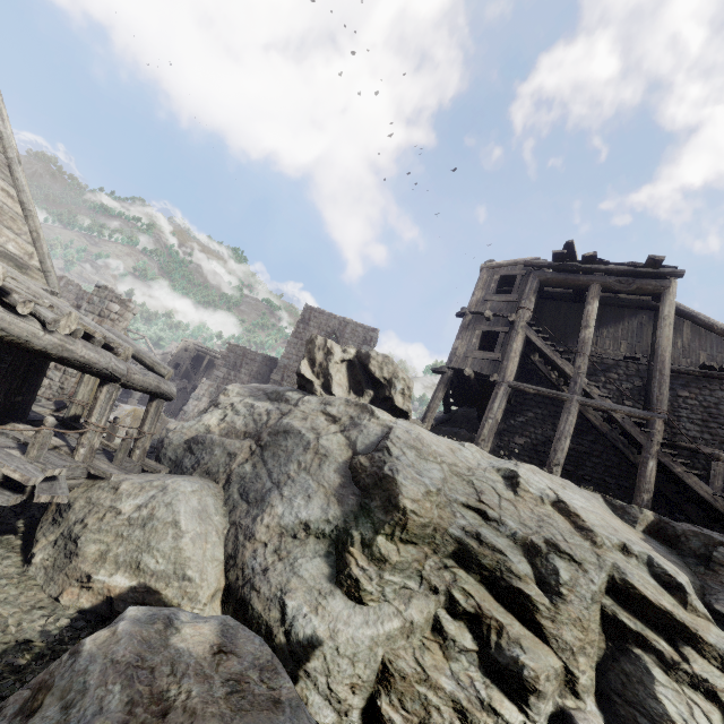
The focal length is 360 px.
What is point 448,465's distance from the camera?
852 cm

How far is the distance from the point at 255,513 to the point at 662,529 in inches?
399

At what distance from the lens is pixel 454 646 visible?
6.11 m

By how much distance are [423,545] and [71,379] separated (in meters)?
14.4

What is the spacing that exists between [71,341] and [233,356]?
21799 mm

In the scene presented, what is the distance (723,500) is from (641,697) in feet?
22.7

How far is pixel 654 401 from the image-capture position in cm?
1155

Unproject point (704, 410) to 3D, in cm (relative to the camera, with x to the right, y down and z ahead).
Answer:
(1205, 169, 1274)

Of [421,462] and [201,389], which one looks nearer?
[421,462]

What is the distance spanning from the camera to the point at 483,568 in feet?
22.3

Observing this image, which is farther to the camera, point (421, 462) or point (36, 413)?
point (36, 413)

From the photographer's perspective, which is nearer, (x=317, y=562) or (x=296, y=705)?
(x=296, y=705)

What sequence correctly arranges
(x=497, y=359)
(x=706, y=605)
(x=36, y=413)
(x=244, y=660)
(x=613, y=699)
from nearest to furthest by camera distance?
(x=244, y=660), (x=613, y=699), (x=706, y=605), (x=36, y=413), (x=497, y=359)

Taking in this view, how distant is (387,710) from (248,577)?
315 centimetres

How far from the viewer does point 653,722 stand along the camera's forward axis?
18.4 feet

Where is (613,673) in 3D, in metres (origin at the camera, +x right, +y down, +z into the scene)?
(4.35, 5.38, 6.25)

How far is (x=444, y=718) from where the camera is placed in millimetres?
5543

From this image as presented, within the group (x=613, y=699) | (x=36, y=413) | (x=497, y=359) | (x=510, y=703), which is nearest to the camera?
(x=510, y=703)

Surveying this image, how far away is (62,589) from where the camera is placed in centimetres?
627

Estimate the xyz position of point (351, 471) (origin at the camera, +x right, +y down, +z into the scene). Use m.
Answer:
(-0.25, 2.53, 8.38)

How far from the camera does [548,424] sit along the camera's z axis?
1445 centimetres

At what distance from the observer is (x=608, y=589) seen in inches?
269

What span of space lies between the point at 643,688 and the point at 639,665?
0.97 feet
